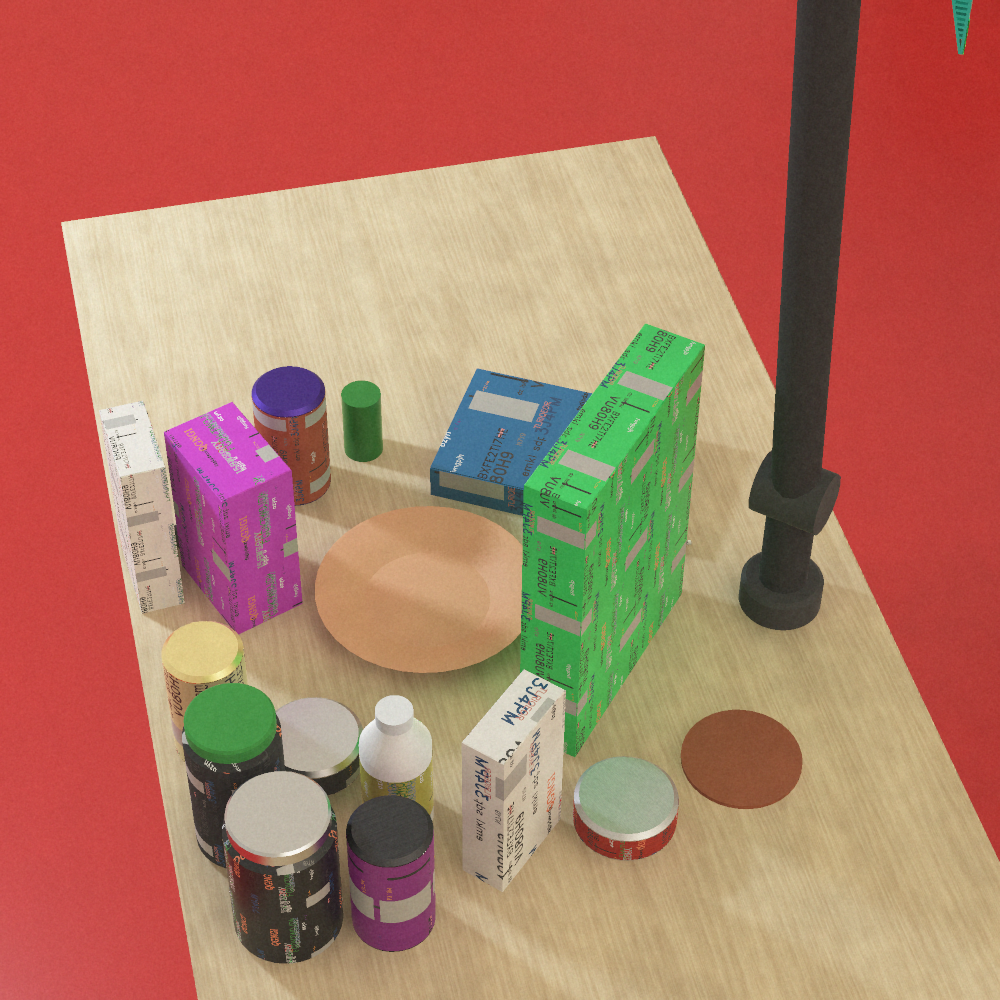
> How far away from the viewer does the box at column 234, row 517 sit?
Around 6.3 feet.
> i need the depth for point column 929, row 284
Around 11.2 feet.
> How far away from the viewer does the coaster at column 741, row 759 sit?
Around 6.4 feet.
